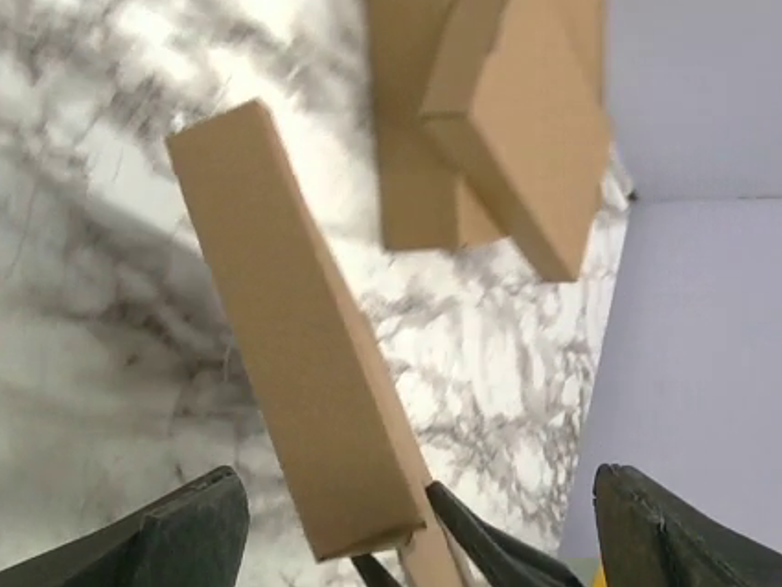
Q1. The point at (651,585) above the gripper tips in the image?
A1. no

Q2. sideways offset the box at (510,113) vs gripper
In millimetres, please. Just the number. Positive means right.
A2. +43

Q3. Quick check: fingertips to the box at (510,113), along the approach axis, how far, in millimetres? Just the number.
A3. 312

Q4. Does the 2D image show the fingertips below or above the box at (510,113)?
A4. below

